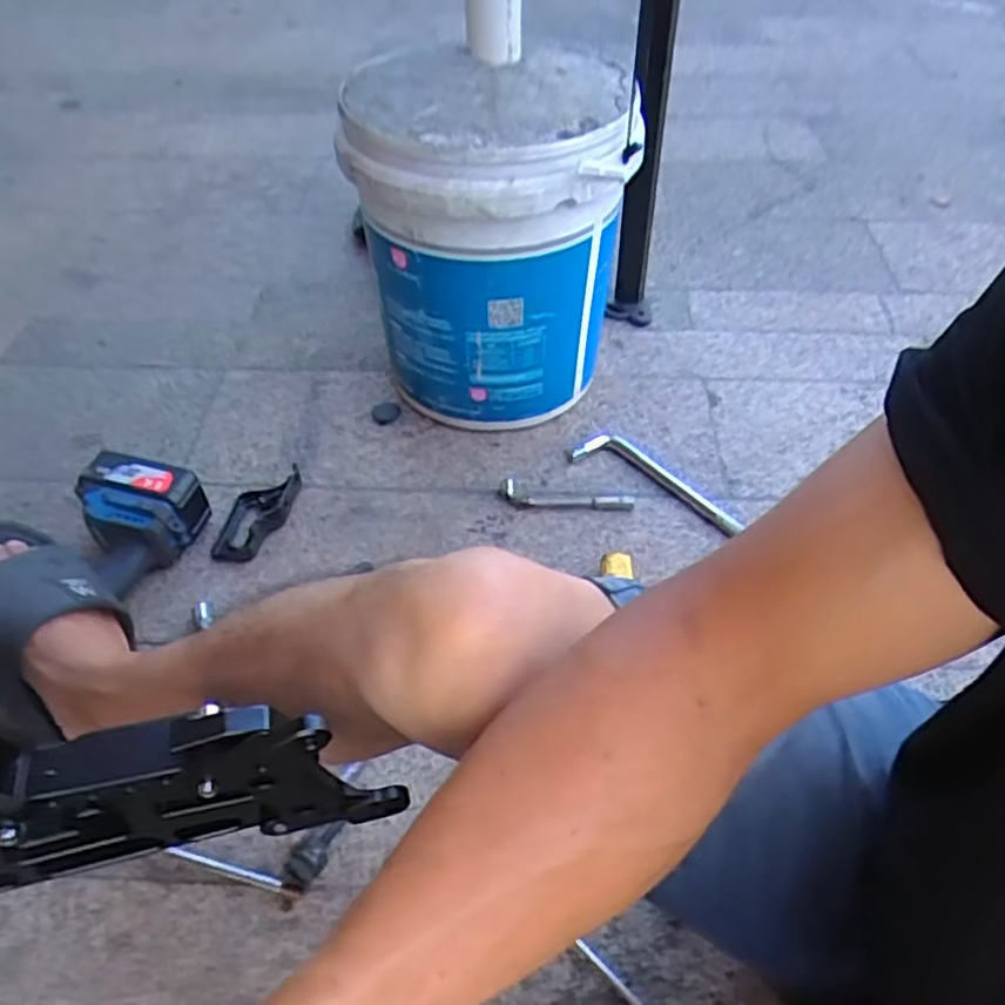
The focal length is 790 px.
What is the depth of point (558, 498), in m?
0.83
